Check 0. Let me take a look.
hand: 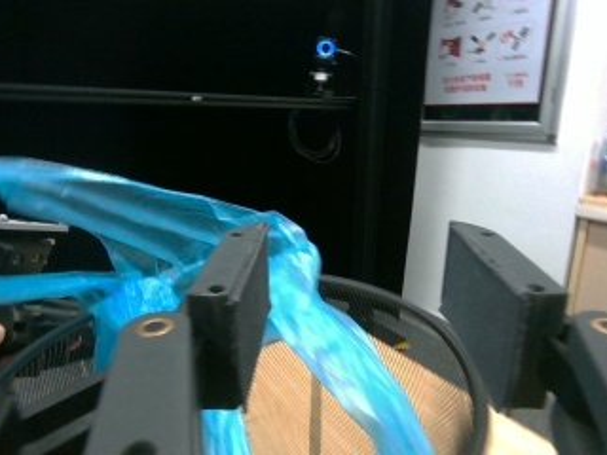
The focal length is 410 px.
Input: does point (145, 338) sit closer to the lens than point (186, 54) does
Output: yes
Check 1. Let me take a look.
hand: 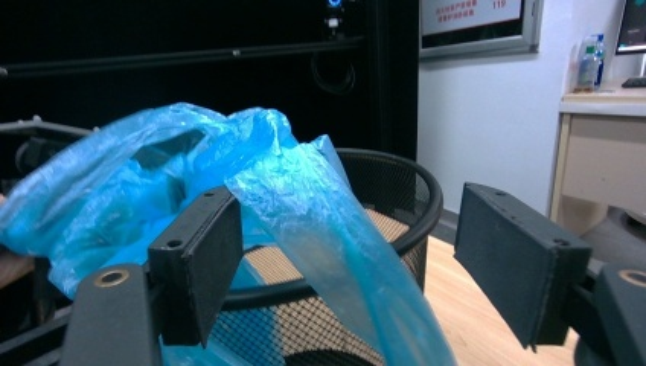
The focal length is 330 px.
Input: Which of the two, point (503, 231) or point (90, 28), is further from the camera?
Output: point (90, 28)
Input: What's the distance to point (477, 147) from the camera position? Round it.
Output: 1.6 m
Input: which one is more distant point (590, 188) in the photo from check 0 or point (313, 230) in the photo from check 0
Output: point (313, 230) in the photo from check 0
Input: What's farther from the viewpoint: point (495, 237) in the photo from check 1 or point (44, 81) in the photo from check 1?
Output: point (44, 81) in the photo from check 1
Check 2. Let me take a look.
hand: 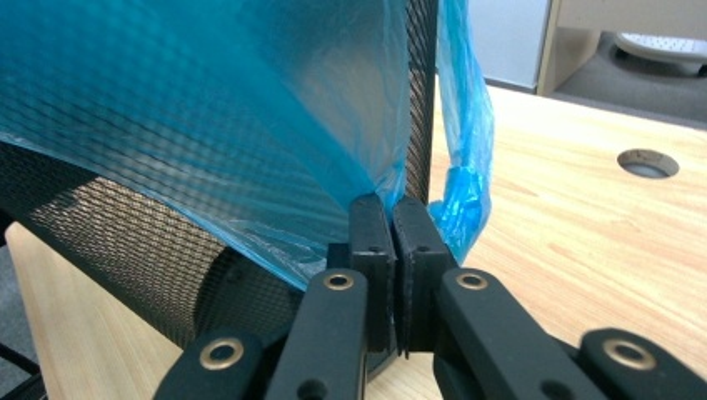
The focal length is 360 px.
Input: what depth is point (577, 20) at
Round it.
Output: 1.3 m
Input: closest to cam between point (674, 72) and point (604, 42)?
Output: point (674, 72)
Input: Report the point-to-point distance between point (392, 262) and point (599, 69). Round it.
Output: 2.0 m
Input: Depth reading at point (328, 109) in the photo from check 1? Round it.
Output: 1.7 m
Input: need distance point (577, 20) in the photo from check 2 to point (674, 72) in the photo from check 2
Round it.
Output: 0.6 m
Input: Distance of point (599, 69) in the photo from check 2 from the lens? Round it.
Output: 1.7 m
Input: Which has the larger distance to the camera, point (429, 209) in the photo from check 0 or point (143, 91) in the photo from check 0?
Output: point (429, 209) in the photo from check 0
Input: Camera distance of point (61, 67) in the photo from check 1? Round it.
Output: 1.1 m
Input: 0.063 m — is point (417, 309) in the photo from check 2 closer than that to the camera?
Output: no
